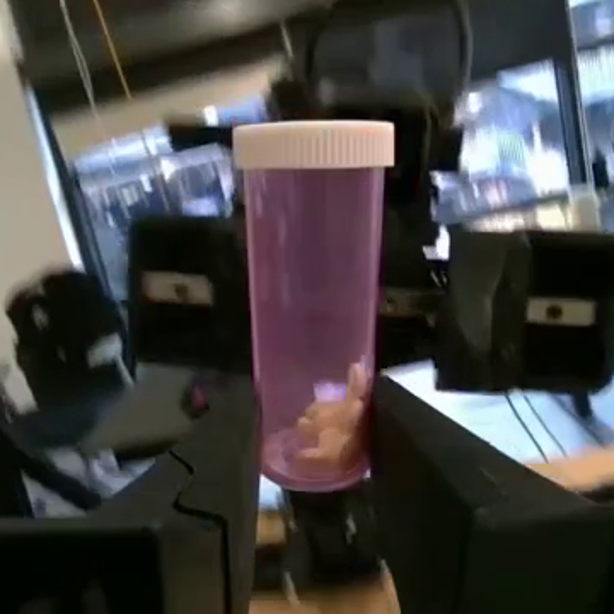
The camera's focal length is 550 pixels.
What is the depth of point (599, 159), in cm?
309.6
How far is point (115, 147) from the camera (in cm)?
303.5
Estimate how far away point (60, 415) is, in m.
2.715
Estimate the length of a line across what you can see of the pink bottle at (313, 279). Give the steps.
Physical size ≈ 6.4 cm
Edges: (313, 121), (313, 490)
Apparent size = 490 - 121 = 369 px
